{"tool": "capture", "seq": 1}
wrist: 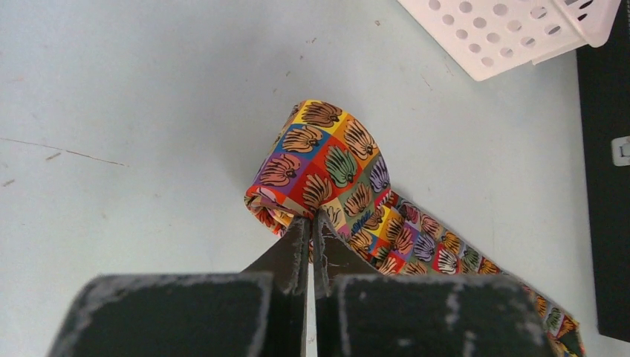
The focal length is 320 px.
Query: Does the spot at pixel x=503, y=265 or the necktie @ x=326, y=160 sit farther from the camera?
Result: the spot at pixel x=503, y=265
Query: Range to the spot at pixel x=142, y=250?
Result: about 0.155 metres
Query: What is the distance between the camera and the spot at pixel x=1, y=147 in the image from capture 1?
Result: about 0.139 metres
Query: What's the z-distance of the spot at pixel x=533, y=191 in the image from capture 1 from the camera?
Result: about 0.280 metres
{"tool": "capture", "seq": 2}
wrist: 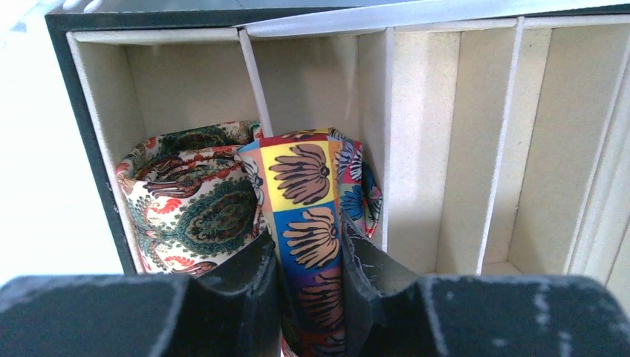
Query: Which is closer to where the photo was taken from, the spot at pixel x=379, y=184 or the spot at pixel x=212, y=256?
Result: the spot at pixel x=212, y=256
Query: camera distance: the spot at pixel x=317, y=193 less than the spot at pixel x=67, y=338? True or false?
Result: false
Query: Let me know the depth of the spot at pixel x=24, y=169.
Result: about 0.169 metres
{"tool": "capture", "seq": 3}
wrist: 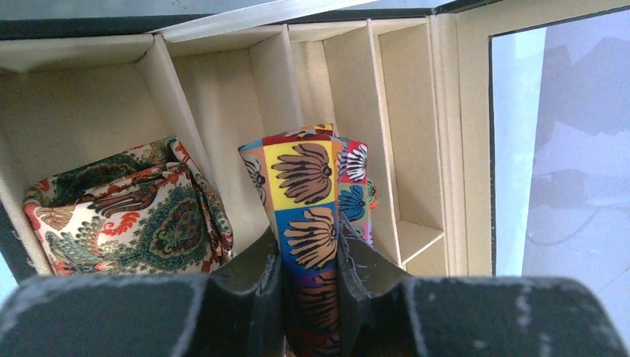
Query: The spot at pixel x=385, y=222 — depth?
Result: about 0.233 metres
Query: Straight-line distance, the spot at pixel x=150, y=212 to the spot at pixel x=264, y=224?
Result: about 0.112 metres
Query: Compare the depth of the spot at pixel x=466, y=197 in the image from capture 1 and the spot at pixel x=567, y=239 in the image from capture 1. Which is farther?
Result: the spot at pixel x=567, y=239 in the image from capture 1
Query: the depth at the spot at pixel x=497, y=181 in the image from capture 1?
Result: about 0.263 metres
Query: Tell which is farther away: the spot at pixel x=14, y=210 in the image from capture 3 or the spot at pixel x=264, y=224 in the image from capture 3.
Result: the spot at pixel x=264, y=224 in the image from capture 3
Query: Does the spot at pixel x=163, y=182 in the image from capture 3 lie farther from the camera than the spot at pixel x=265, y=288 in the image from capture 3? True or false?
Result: true
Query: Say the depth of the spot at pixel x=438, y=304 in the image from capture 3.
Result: about 0.032 metres
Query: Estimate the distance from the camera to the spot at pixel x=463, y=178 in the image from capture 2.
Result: about 0.192 metres
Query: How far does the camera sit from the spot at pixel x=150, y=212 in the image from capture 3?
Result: about 0.105 metres
